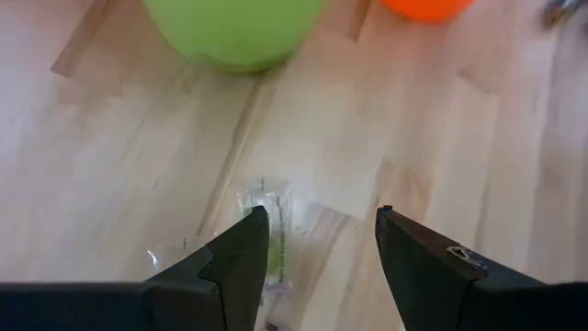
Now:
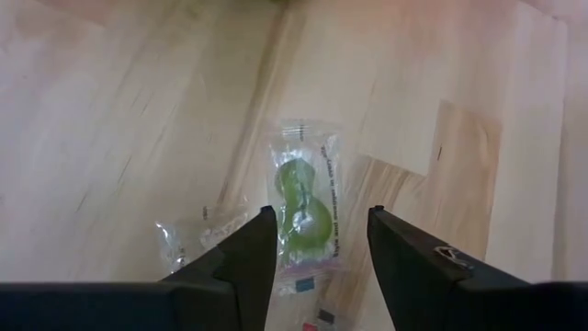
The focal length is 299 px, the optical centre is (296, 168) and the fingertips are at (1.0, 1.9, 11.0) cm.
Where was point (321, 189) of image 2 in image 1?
[273, 229]
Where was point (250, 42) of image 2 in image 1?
[228, 110]
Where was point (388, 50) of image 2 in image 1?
[340, 118]
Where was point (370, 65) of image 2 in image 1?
[324, 131]
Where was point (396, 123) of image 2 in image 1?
[341, 178]
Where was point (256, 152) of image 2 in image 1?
[227, 199]
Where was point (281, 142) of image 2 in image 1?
[246, 192]
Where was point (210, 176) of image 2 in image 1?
[191, 215]
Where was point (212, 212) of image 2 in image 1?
[190, 243]
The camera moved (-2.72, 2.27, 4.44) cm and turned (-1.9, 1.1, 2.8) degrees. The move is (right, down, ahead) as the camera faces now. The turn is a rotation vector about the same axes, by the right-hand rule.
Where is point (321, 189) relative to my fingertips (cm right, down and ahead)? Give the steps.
Same point in image 1: (273, 229)
Lens distortion: small
Without the rotation = (273, 229) rotated by (1.9, -1.1, -2.8) degrees = (270, 220)
Shift in x = 270 − 321 = -51 px
Pixels from centre = 270 − 296 = -26 px
Depth = (focal length × move right − pixels from centre × move ahead) / shift = (299 × (-2.72) − (-26) × 4.44) / (-51) = (-813.28 − (-115.44)) / (-51) = -697.84 / (-51) = 13.7 cm
Right of the camera = (x − centre x) × depth / focal length = (321 − 296) × 13.7 / 299 = 1.1 cm
Down from the camera = (y − centre y) × depth / focal length = (189 − 168) × 13.7 / 299 = 1.0 cm
Offset = (right, down, depth) − fingertips = (1.1, 1.0, 13.7) − (1.0, 1.9, 11.0) = (0.1, -0.9, 2.7) cm
Is that point where the fingertips would close? no
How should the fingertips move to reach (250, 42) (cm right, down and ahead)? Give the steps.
Same point in image 1: (228, 110)
Lens distortion: small
Without the rotation = (228, 110) rotated by (1.9, -1.1, -2.8) degrees = (218, 103)
Shift in y = 103 − 42 = 61 px
Pixels from centre = 103 − 168 = -65 px
Depth = (focal length × move down − pixels from centre × move ahead) / shift = (299 × 2.27 − (-65) × 4.44) / 61 = (678.73 − (-288.6)) / 61 = 967.33 / 61 = 15.9 cm
Right of the camera = (x − centre x) × depth / focal length = (250 − 296) × 15.9 / 299 = -2.4 cm
Down from the camera = (y − centre y) × depth / focal length = (42 − 168) × 15.9 / 299 = -6.7 cm
Offset = (right, down, depth) − fingertips = (-2.4, -6.7, 15.9) − (1.0, 1.9, 11.0) = (-3.4, -8.6, 4.9) cm
Is that point where the fingertips would close? no
